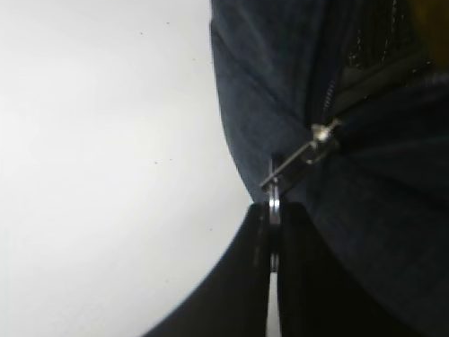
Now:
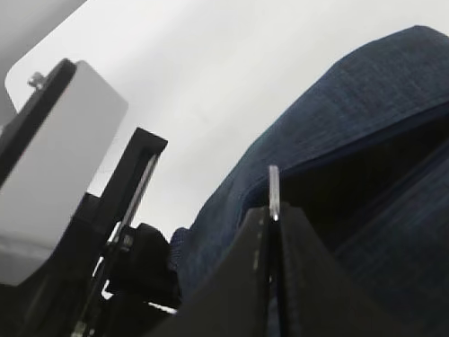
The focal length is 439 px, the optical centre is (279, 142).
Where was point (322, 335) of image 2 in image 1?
on the gripper
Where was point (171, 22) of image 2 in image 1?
out of view
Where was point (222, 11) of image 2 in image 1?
out of view
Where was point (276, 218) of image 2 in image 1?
on the gripper
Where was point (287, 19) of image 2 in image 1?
out of view
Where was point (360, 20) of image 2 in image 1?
out of view
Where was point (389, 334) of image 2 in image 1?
on the gripper
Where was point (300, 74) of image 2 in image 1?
out of view
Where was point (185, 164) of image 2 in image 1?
out of view
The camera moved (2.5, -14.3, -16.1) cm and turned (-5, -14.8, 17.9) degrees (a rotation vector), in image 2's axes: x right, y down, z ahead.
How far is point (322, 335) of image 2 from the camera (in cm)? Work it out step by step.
Same point in image 1: it moves with the camera, so can't triangulate
Depth by eye ≈ 6.4 cm
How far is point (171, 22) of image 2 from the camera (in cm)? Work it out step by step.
Same point in image 1: out of view, so can't triangulate
Depth by eye ≈ 59.8 cm
